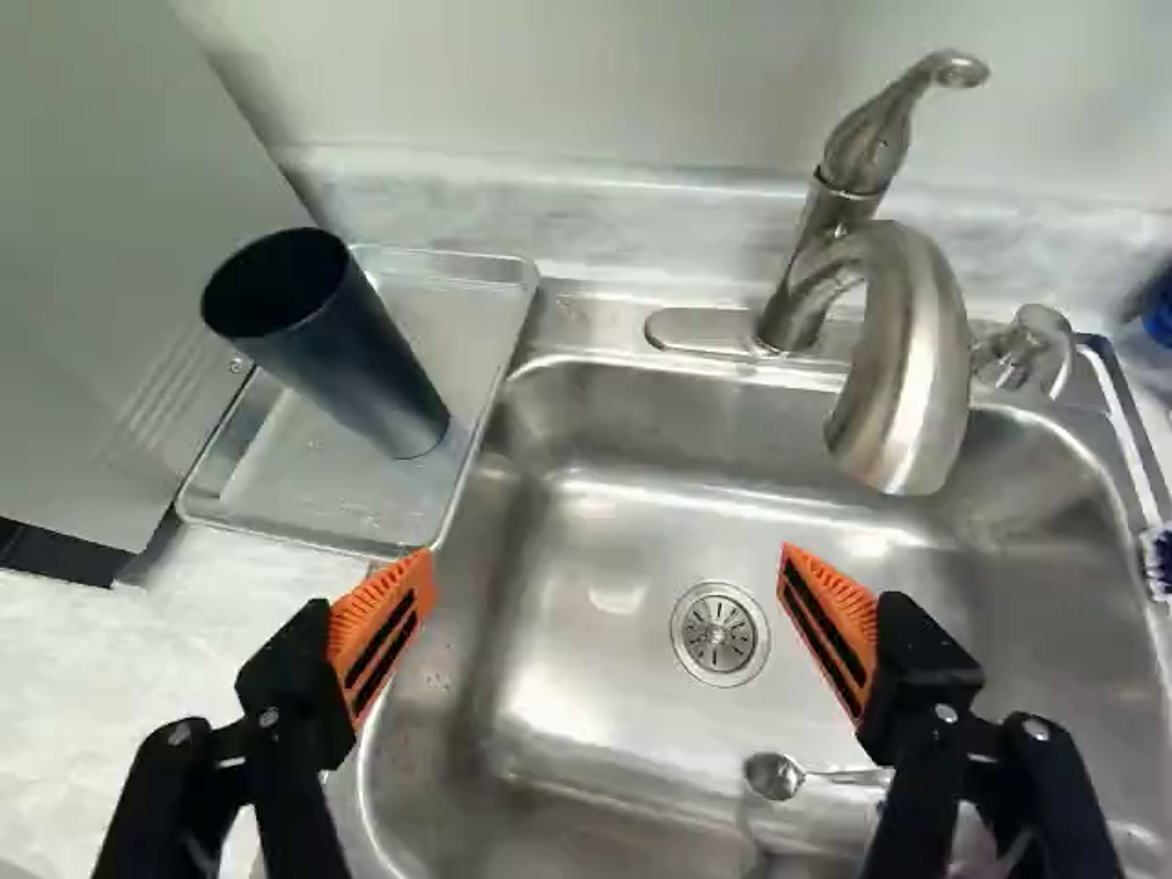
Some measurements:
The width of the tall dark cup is 3.1 in.
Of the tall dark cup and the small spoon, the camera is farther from the small spoon.
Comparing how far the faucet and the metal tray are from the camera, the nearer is the faucet.
